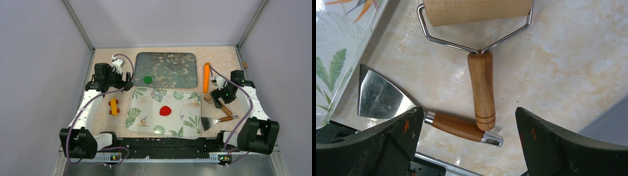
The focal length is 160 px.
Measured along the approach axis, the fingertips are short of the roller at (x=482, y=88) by forty-six millimetres.
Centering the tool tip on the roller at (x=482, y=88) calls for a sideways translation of seventeen millimetres to the right.
